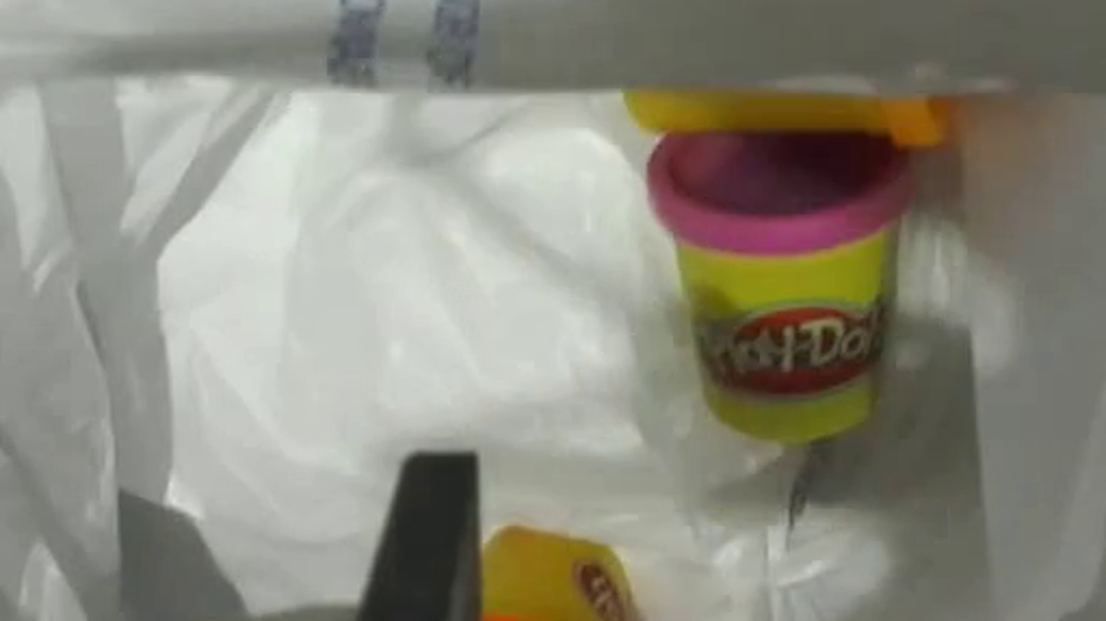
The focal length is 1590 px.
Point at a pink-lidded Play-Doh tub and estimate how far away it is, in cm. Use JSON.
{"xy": [782, 204], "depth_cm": 28.4}
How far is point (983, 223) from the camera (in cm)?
30.5
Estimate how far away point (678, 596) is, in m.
0.38
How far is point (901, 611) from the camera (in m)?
0.36
